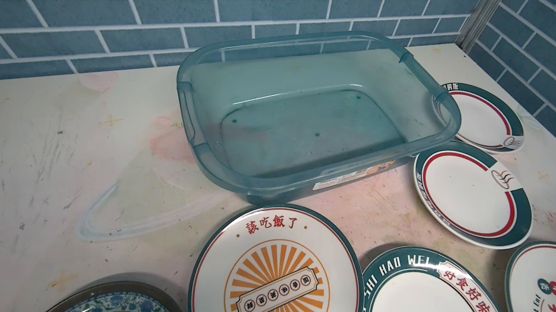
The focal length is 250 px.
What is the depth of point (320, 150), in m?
0.39
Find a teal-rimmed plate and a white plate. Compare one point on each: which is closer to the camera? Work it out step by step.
Teal-rimmed plate: at (422, 291), depth ≈ 29.8 cm
White plate: at (274, 298), depth ≈ 27.0 cm
Depths: 27.0 < 29.8
Answer: white plate
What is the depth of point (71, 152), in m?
0.33
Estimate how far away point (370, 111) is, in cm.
45.6
